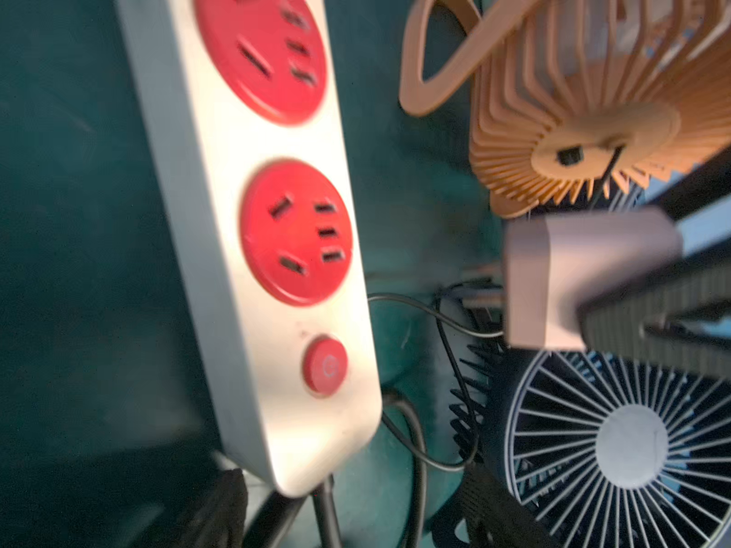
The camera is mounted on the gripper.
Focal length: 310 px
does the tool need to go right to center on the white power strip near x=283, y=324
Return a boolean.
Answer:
False
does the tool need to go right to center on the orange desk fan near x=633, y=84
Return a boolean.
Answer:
True
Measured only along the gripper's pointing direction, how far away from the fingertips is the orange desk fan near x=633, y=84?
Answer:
The orange desk fan near x=633, y=84 is 7.7cm ahead.
